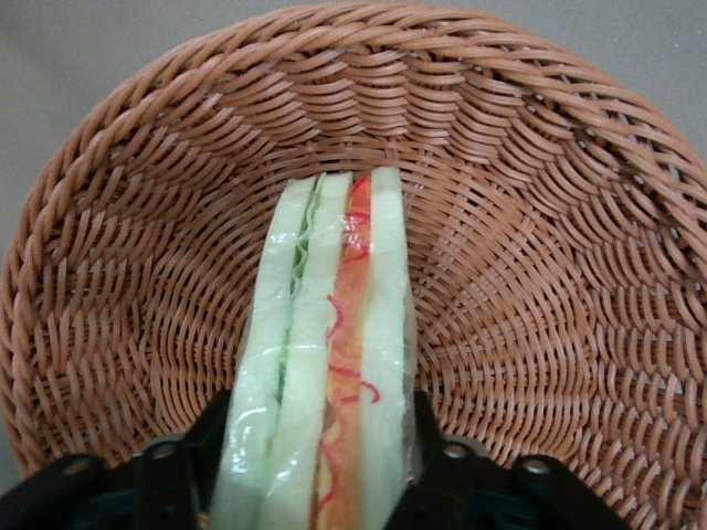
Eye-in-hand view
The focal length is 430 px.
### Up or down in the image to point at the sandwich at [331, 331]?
up

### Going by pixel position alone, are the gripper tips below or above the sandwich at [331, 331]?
below

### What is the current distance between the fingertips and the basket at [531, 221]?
approximately 115 mm

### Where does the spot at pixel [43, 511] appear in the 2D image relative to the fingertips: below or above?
below

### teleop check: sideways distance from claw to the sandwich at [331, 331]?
right: 5 mm

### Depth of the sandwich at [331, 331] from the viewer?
approximately 127 mm

